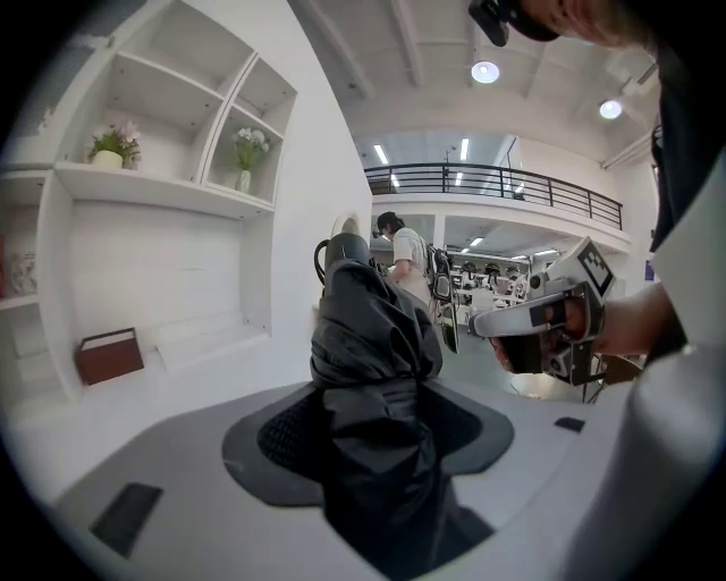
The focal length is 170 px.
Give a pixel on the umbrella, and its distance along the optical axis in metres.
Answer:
(370, 375), 0.086 metres

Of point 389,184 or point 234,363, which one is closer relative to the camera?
point 234,363

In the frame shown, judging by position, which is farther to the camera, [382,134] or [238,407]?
[382,134]

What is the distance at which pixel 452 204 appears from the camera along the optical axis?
3.150 meters

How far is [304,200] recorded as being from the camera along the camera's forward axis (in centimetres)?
101.0

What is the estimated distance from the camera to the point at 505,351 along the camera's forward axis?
0.539 feet

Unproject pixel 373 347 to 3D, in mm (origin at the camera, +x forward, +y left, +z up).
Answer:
(91, -4, -31)

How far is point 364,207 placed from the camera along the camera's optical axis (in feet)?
6.504

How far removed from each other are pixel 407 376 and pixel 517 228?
181.82 inches

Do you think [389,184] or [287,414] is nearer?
[287,414]

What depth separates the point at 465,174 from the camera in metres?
3.135

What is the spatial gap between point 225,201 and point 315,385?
654 mm

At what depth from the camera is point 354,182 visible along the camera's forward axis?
1662 mm

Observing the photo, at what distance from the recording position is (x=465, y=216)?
3.085m

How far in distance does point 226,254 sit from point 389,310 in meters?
0.838

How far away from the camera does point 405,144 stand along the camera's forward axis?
4.004 meters

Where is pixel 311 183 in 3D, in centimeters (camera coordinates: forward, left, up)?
(104.1, 38.5, 75.1)

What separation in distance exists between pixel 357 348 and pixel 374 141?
5983 mm
